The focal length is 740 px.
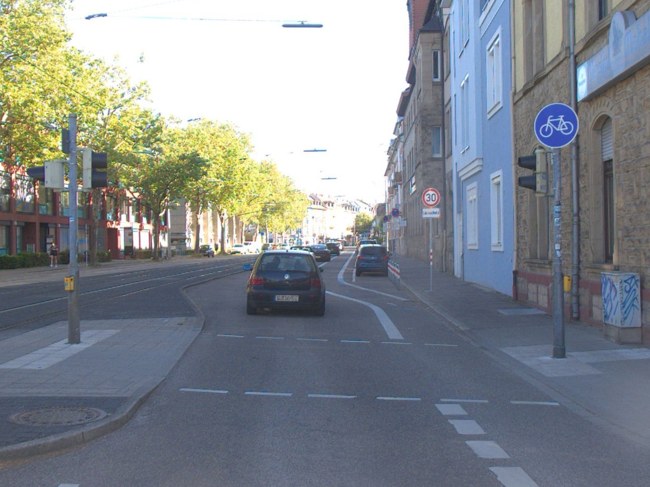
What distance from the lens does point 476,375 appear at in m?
9.05

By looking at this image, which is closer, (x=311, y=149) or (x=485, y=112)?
(x=485, y=112)

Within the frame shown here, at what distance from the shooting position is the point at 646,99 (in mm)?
10959

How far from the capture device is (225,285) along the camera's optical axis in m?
27.8

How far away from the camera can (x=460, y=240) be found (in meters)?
31.2

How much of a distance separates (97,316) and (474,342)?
767cm

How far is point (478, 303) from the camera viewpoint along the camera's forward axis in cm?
1868

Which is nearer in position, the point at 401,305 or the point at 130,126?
the point at 401,305

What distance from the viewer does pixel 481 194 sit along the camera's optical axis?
2481 cm

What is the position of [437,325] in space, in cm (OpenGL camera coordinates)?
(224, -157, -1470)

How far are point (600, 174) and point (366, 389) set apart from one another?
7610 mm

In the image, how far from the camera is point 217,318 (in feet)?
49.7

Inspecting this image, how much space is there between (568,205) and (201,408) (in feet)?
32.5

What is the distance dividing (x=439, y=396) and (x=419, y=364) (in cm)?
206

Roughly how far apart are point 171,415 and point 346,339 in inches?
228

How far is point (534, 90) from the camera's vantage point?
56.2 ft

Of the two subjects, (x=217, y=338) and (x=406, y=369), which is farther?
(x=217, y=338)

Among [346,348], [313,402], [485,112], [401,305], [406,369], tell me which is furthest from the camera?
[485,112]

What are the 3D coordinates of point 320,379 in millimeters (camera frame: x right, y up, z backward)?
(-45, -1532, -8678)

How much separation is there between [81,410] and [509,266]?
15798 millimetres

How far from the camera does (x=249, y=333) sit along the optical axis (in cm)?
1288

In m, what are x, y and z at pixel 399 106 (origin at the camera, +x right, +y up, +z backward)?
(6.49, 11.44, -64.15)

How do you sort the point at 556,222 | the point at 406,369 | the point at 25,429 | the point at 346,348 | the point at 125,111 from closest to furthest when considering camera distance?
1. the point at 25,429
2. the point at 406,369
3. the point at 346,348
4. the point at 556,222
5. the point at 125,111
